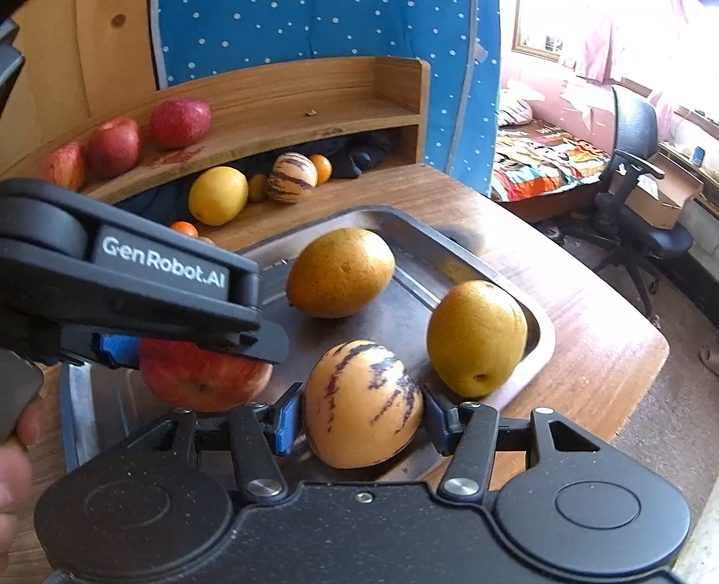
Query: Where in the image do you see the held apple, and how far from the camera (in cm)?
Result: <202, 382>, 13.2 cm
Query: Is pixel <594, 317> more in the foreground than pixel <507, 165>? Yes or no?
Result: yes
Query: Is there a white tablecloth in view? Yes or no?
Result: no
